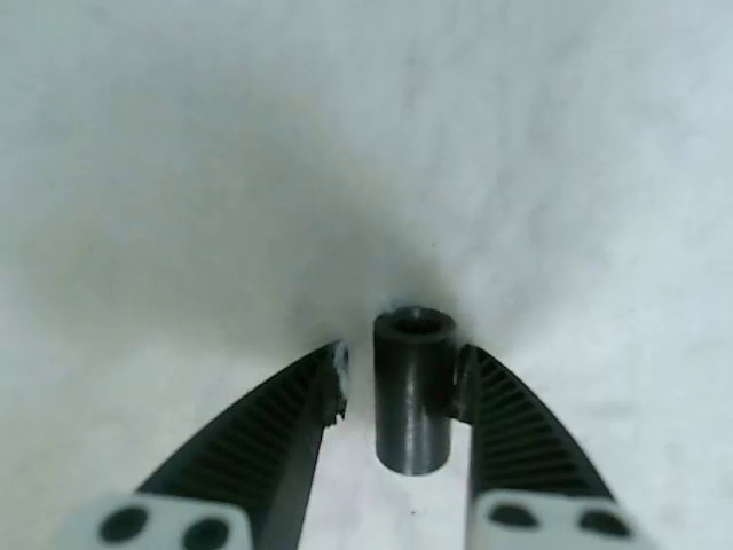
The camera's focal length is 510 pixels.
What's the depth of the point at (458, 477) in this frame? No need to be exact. 15 cm
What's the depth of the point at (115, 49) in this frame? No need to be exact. 11 cm
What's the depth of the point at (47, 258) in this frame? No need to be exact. 13 cm
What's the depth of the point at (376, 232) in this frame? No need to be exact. 13 cm
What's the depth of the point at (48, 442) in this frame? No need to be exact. 15 cm
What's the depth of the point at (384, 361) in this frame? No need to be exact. 12 cm
